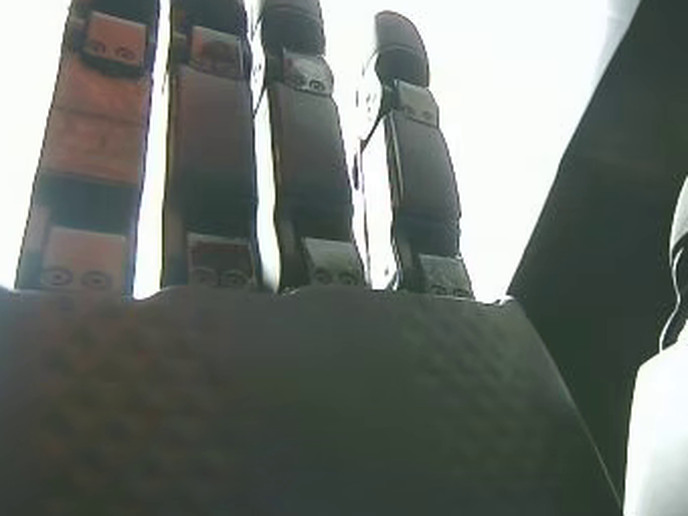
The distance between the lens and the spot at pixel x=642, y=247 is 61.3 centimetres.
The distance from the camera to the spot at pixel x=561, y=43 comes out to 52.1 centimetres.
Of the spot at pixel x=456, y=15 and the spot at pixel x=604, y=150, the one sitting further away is the spot at pixel x=604, y=150.
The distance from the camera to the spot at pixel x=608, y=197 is 58.6 centimetres.
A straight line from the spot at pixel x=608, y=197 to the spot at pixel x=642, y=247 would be 7.2 centimetres long.
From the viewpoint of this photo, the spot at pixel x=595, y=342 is 62.1 centimetres away.
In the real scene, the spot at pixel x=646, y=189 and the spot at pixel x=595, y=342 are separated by 16.1 centimetres, point to point.
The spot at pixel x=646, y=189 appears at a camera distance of 59.9 centimetres.
